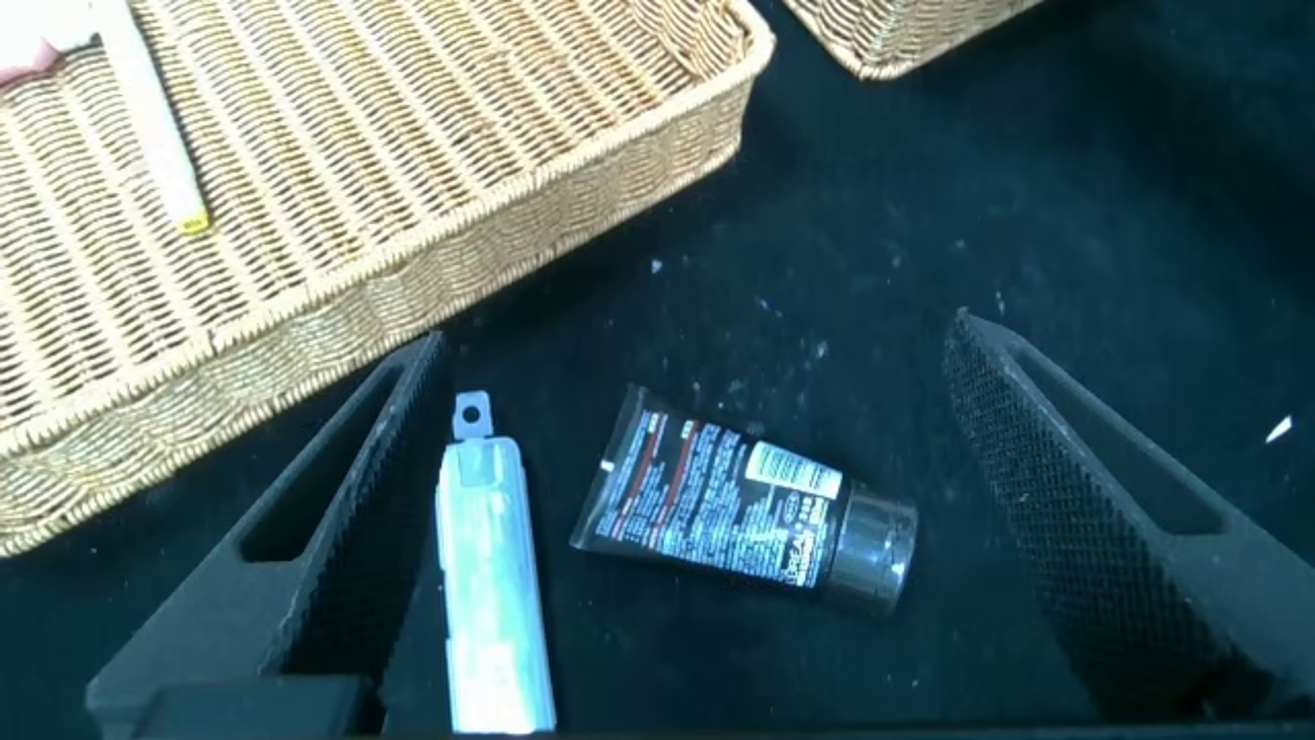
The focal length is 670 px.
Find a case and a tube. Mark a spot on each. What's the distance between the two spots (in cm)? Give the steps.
Case: at (494, 597), depth ~ 25.7 cm
Tube: at (732, 512), depth ~ 25.9 cm
Offset in the image plane ~ 9.8 cm
Depth offset = 25.9 - 25.7 = 0.2 cm
Straight-line distance = sqrt(offset in the image plane**2 + depth offset**2) = sqrt(9.8**2 + 0.2**2) = 9.8 cm
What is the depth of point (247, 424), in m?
0.28
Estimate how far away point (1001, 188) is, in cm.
36.7
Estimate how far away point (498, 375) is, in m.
0.30
